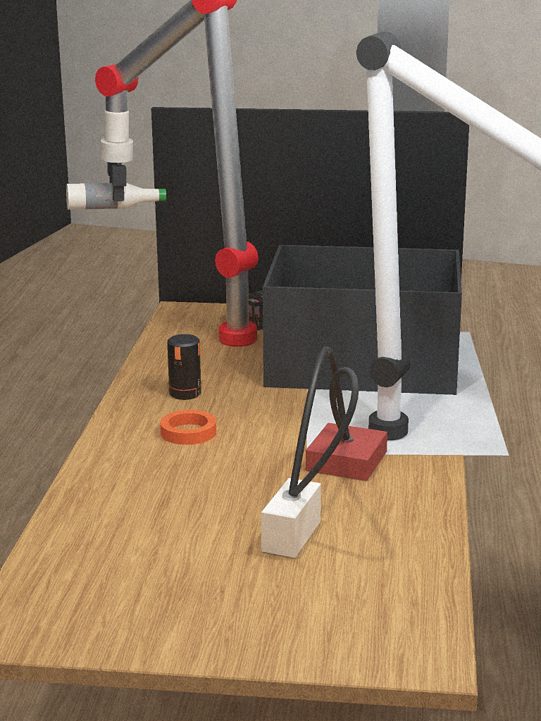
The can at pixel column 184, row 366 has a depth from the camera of 2.6 meters.
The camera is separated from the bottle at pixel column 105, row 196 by 2.9 meters.
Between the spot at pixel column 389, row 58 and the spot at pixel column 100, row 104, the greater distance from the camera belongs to the spot at pixel column 100, row 104.
